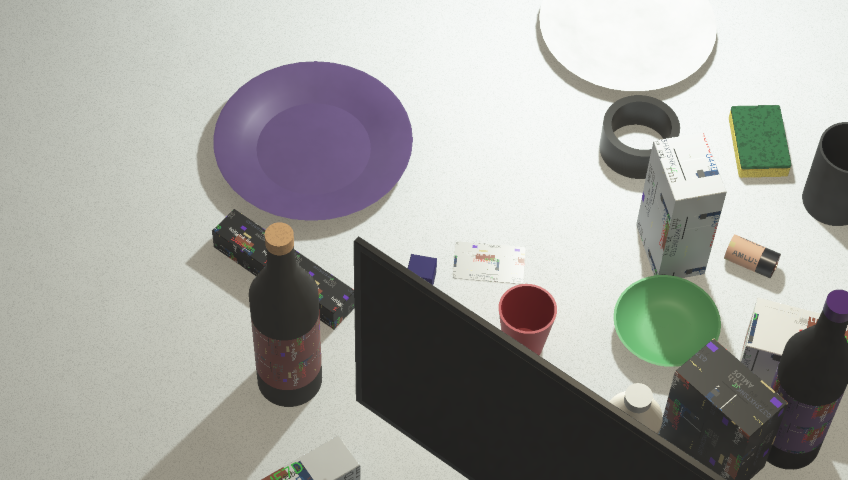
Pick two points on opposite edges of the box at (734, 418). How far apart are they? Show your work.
Physical size ≈ 13.8 cm
Edge pixels: (673, 378), (772, 443)
Size in pixels = √((772 - 673)² + (443 - 378)²) = 118 px
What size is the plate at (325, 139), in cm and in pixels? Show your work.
Physical size ≈ 24.8 cm
Edge pixels: (214, 147), (411, 134)
Size in pixels = √((411 - 214)² + (147 - 134)²) = 197 px
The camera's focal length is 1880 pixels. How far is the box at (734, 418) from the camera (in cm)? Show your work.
Distance = focal length · physical size / size in pixels = 1880 · 13.8 / 118 = 219.9 cm
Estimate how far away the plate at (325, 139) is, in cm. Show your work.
Distance = focal length · physical size / size in pixels = 1880 · 24.8 / 197 = 236.7 cm
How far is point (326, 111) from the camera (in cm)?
241.3
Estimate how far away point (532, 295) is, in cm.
219.1
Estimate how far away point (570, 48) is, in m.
2.47
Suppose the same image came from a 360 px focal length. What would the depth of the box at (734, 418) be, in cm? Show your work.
Distance = focal length · physical size / size in pixels = 360 · 13.8 / 118 = 42.1 cm
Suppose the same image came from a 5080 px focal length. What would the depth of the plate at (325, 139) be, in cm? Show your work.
Distance = focal length · physical size / size in pixels = 5080 · 24.8 / 197 = 639.5 cm
